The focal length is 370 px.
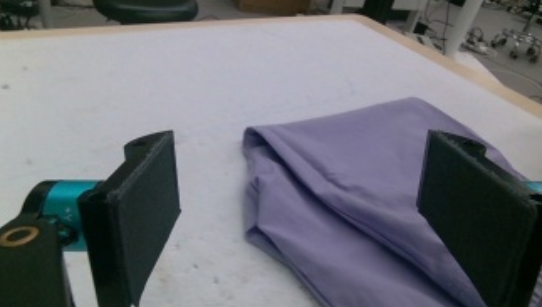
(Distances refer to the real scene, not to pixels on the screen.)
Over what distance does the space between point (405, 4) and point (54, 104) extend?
8.631 ft

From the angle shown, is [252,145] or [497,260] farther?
[252,145]

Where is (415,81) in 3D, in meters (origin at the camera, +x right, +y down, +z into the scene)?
(0.182, -0.091, 0.460)

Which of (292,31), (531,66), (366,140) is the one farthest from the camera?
(531,66)

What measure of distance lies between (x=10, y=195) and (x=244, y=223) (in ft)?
0.449

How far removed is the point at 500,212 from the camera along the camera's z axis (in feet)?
0.243

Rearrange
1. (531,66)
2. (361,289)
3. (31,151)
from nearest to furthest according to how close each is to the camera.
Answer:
1. (361,289)
2. (31,151)
3. (531,66)

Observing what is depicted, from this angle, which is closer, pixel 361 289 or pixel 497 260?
pixel 497 260

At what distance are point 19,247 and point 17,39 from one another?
1.251 ft

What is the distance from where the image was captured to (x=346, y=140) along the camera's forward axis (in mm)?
304

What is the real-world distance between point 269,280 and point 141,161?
0.137 meters

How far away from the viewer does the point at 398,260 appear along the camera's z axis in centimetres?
22.2

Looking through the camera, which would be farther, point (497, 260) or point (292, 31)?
point (292, 31)

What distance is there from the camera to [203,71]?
0.373 m

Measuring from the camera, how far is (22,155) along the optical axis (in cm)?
23.5

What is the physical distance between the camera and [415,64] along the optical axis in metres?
0.508

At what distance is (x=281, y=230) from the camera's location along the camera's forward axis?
0.213 meters

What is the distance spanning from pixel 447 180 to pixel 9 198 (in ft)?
0.744

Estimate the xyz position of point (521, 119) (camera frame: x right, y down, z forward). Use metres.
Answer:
(0.295, -0.040, 0.431)

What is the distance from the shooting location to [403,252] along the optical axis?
0.213 meters

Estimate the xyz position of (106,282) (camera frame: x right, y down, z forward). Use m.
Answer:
(-0.033, 0.026, 0.072)

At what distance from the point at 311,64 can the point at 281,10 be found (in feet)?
7.912

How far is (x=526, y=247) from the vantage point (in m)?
0.069
